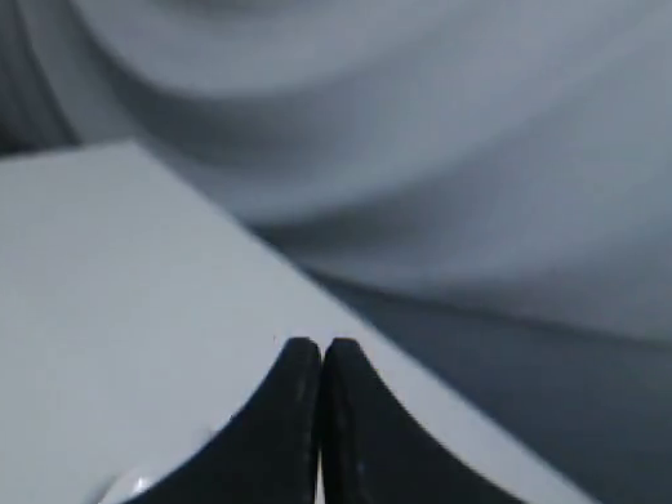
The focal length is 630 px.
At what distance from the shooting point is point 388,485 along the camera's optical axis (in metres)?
0.07

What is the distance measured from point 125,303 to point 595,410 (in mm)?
652

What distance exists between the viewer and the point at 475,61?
0.86 metres

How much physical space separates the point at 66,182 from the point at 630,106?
791mm

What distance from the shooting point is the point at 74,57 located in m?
1.41

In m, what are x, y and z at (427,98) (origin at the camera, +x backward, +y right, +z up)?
(-0.914, 0.131, 0.220)

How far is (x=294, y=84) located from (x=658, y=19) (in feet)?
1.74

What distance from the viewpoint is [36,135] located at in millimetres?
1633

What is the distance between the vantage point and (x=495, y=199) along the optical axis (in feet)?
2.98

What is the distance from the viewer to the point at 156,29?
117.2 cm

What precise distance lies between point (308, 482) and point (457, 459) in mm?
18

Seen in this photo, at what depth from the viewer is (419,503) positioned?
65 millimetres

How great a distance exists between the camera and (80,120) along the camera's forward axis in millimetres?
1476

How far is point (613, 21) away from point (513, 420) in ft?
1.93

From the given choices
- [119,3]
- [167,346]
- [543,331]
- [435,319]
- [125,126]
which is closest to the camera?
[167,346]

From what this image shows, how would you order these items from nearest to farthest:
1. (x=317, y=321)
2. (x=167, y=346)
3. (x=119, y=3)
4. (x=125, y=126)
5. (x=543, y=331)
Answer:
(x=167, y=346) < (x=317, y=321) < (x=543, y=331) < (x=119, y=3) < (x=125, y=126)

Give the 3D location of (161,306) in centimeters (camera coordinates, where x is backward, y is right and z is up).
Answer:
(-77.2, -21.3, -6.6)

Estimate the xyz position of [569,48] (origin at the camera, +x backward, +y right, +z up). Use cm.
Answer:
(-78.5, 28.3, 24.8)

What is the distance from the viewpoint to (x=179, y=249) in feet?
2.92

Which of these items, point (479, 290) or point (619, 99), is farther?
point (479, 290)

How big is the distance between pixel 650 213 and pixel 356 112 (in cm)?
43.3

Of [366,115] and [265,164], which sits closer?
[366,115]

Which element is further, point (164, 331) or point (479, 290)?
point (479, 290)
